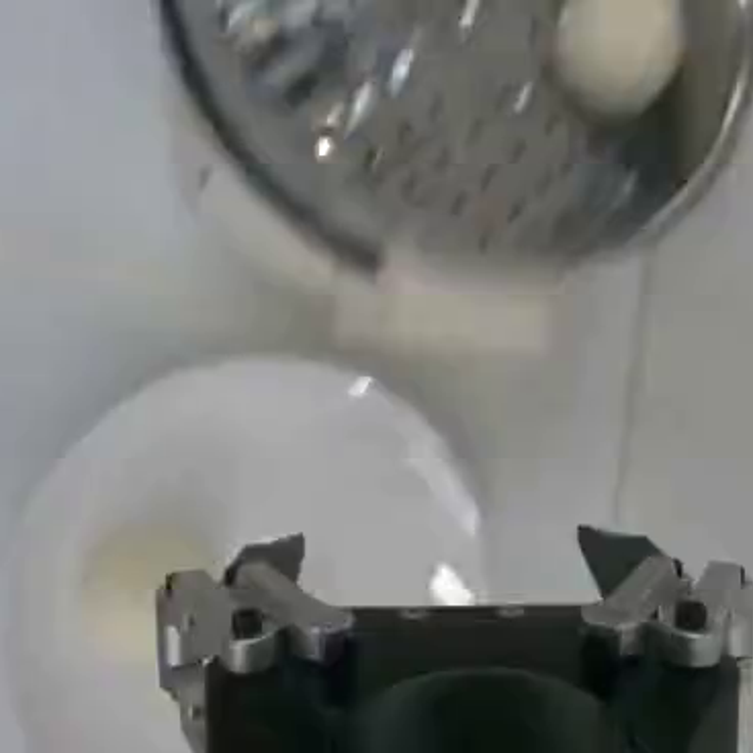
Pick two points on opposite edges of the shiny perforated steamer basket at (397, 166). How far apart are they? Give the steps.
Real span: about 33.0 cm
Edges: (181, 166), (723, 166)
Span in pixels = 723 - 181 = 542 px
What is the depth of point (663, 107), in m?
0.384
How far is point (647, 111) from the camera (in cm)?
38.4
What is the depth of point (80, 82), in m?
0.417
